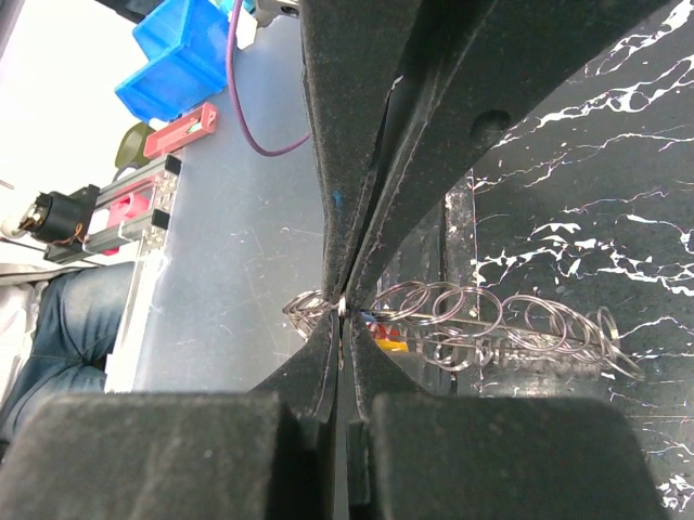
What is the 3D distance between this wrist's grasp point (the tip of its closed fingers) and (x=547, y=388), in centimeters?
23.3

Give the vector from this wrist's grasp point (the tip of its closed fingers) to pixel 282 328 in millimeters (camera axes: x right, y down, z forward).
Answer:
(-74, 55, 343)

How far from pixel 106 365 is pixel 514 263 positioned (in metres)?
0.948

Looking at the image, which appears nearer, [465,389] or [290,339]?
[465,389]

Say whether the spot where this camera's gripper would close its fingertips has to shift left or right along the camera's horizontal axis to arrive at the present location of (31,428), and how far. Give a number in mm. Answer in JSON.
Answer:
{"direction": "left", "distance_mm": 22}

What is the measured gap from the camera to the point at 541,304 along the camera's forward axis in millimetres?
328

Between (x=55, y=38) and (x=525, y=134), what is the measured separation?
243.9cm

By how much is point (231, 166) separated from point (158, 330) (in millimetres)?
279

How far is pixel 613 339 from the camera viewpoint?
0.297 meters

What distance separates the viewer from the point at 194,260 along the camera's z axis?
0.651 m

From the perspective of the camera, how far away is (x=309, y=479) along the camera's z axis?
55 mm

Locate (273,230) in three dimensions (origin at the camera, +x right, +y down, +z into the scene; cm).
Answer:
(-9.6, -4.5, 55.7)

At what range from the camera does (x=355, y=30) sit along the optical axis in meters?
0.070

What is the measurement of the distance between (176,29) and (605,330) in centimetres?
85.6

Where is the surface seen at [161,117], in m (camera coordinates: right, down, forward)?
(-0.374, -0.294, 0.845)

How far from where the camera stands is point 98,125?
2.181 metres

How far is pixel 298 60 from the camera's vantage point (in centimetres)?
64.7

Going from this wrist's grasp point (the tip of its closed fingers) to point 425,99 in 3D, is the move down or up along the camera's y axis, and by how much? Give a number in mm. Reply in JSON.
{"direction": "up", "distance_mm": 52}

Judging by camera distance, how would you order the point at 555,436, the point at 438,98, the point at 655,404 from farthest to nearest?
1. the point at 655,404
2. the point at 438,98
3. the point at 555,436

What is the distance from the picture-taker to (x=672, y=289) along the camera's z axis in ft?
0.938

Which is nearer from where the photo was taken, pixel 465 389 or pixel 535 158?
pixel 465 389

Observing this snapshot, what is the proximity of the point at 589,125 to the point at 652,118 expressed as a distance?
0.143ft

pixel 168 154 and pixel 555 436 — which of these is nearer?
pixel 555 436

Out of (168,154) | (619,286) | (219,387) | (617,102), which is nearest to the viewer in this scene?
(619,286)

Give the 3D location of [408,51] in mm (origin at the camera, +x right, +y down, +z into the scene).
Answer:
(12, -41, 81)

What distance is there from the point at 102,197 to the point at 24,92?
1526mm

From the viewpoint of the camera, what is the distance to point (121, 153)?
7.360ft
